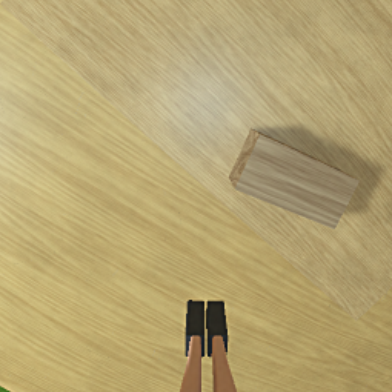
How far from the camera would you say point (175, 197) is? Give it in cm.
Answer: 28.8 centimeters
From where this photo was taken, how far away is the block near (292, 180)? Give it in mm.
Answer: 253 millimeters
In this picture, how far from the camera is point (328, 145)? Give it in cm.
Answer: 27.8 centimeters
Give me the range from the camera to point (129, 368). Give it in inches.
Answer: 13.6 inches
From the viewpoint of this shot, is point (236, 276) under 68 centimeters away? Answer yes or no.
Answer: yes
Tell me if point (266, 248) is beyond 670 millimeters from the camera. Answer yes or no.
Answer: no
